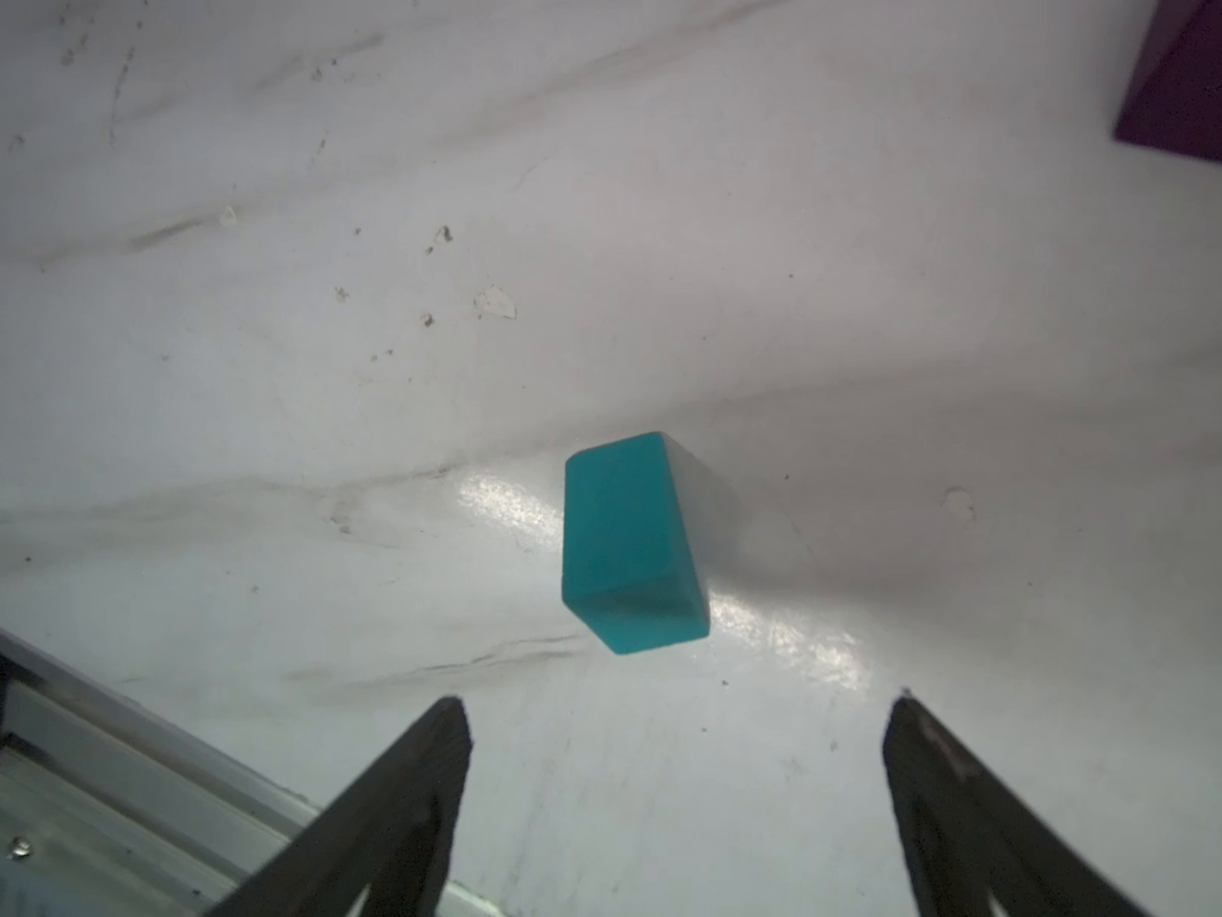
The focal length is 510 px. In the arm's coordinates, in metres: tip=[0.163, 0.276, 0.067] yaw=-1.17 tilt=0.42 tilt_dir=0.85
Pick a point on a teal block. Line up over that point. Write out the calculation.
Teal block: pixel (635, 542)
Where the gripper would land: (700, 616)
Gap right in the picture: about -0.015 m
Gap up in the picture: about 0.023 m
Picture right, in the arm's axes = (cos(yaw), sin(yaw)) = (cos(-1.17), sin(-1.17)) = (0.390, -0.921)
Picture up, in the arm's axes = (-sin(yaw), cos(yaw)) = (0.921, 0.390)
Move = gap right * picture right + gap up * picture up = -0.015 * (0.390, -0.921) + 0.023 * (0.921, 0.390) = (0.015, 0.023) m
Goal = tip + move = (0.163, 0.276) + (0.015, 0.023) = (0.178, 0.299) m
Distance to move = sqrt(0.015^2 + 0.023^2) = 0.027 m
Lined up to begin with (within 0.02 m)? 0.027 >= 0.02, so no
